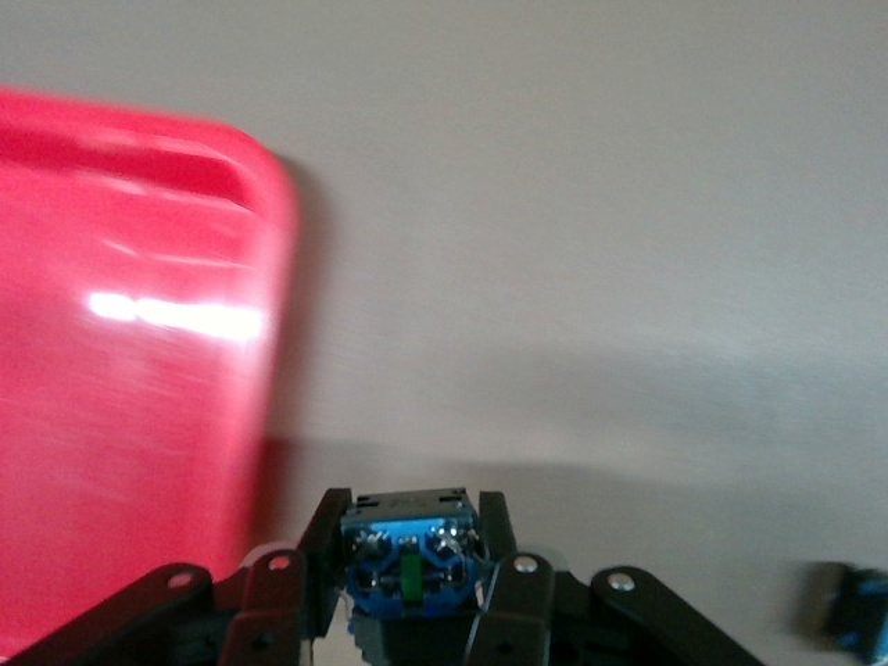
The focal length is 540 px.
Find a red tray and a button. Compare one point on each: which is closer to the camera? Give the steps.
Red tray: at (125, 348), depth ≈ 23.6 cm
Button: at (411, 562), depth ≈ 12.7 cm
Depths: 12.7 < 23.6
Closer: button
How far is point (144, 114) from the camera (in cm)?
20.8
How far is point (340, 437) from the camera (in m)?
0.234
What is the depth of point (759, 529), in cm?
22.9
